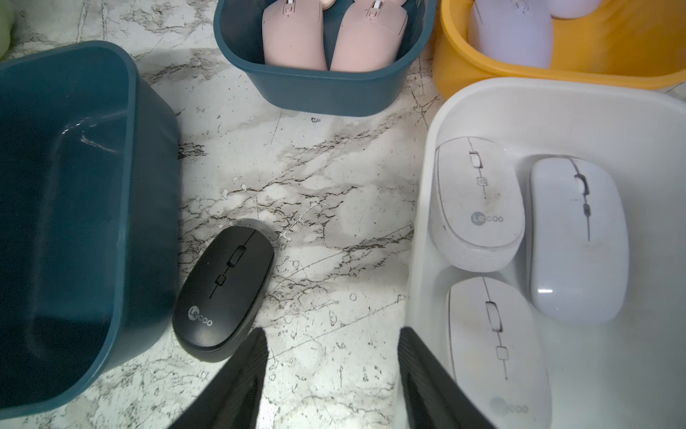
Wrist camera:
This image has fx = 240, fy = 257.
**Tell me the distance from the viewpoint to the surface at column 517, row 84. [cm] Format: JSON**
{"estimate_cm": 15.0}

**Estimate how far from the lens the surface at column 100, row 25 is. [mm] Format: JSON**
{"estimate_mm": 301}

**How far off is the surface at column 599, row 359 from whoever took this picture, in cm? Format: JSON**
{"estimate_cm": 16.8}

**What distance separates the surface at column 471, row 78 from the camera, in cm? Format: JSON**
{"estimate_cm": 17.4}

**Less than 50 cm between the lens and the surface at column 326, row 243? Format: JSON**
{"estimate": true}

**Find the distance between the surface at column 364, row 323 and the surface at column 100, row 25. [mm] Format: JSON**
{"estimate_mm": 452}

